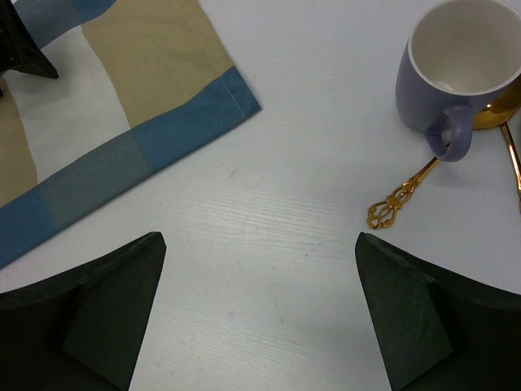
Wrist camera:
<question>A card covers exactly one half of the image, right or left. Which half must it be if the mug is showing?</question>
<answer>Left</answer>
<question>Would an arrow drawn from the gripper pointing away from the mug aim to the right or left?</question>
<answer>Left</answer>
